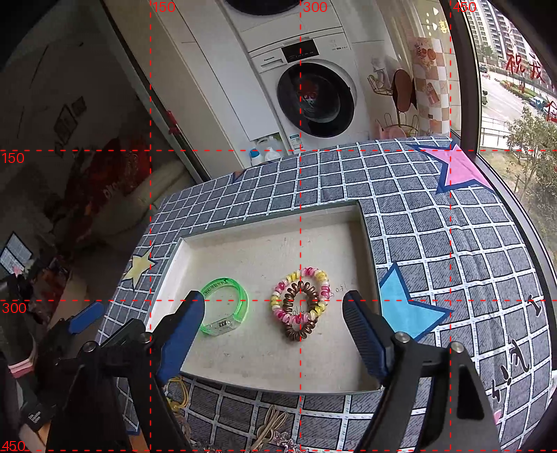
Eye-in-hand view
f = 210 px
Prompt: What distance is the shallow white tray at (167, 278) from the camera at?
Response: 12.0 inches

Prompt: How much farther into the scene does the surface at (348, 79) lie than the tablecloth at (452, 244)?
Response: 30.2 inches

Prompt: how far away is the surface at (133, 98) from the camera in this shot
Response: 59.4 inches

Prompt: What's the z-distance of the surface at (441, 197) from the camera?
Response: 9.1 inches

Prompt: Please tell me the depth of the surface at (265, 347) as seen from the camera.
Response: 8.0 inches

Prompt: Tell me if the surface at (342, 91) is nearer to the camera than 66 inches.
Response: yes

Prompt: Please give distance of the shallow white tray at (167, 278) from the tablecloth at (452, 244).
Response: 15.6 inches

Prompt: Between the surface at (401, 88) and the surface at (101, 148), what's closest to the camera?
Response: the surface at (401, 88)

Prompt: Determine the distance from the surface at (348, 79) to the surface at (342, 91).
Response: 8.0 inches

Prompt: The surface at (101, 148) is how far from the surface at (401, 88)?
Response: 114.7 inches

